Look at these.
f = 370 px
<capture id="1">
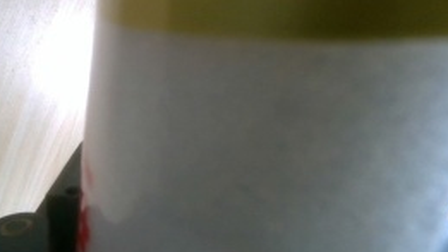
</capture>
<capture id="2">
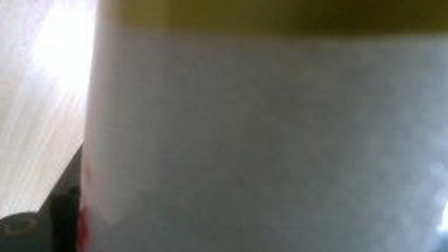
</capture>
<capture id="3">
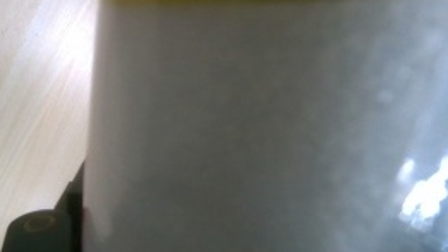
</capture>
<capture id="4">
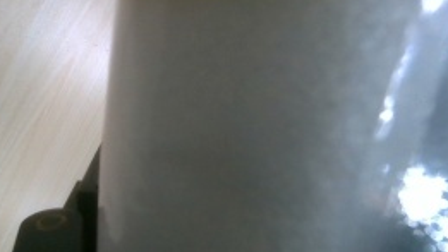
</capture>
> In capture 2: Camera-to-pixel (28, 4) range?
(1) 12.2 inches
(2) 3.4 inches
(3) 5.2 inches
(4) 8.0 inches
4
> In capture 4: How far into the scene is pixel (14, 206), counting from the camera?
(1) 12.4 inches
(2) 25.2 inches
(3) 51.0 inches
1
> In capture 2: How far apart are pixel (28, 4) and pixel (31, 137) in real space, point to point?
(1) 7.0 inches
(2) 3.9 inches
2
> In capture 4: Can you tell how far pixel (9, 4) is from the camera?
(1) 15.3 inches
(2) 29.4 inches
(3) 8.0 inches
3
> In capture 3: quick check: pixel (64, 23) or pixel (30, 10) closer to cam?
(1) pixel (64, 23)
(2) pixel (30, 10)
2
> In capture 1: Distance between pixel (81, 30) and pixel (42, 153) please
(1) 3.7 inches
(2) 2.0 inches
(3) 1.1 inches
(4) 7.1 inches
1
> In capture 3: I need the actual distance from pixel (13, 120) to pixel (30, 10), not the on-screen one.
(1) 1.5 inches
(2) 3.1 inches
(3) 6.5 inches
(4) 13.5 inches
2
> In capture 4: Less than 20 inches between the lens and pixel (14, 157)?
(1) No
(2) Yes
2
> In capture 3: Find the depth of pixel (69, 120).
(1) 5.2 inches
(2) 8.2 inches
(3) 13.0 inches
3
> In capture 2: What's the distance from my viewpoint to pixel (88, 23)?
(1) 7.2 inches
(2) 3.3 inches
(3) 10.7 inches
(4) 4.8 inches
3
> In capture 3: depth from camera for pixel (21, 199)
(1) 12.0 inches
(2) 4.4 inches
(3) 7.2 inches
1
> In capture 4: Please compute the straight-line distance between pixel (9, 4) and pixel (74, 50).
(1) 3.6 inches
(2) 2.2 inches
1
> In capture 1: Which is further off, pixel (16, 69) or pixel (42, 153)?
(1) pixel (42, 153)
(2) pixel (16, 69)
1
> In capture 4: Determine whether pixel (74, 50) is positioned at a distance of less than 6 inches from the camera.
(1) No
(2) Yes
1
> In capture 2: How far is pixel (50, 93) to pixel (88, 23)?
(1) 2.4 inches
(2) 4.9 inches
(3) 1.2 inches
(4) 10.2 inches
1
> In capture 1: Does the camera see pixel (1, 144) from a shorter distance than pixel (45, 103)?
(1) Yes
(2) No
1
